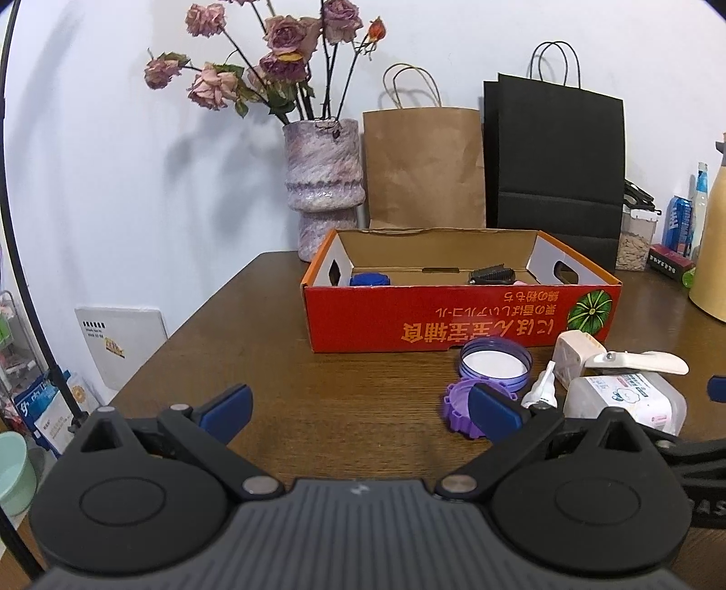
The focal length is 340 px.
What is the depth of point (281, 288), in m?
0.475
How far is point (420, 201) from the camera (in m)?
0.545
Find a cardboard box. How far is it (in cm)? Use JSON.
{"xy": [429, 308], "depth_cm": 29.4}
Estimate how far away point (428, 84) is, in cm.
51.4
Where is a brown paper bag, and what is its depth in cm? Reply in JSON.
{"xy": [424, 156], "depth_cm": 52.0}
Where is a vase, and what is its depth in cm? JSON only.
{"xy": [323, 183], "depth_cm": 49.1}
